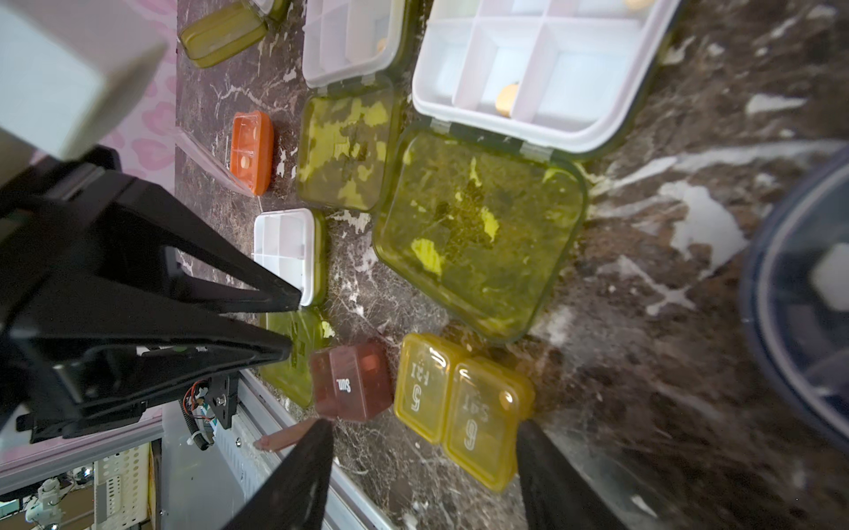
| up/down move to align with the orange pillbox at <250, 151> (tool frame) | Up 5.4 cm. |
| L/R offset to the orange pillbox at <250, 151> | Left 15.7 cm. |
| claw tip to the yellow pillbox at <461, 406> distance | 2.8 cm. |
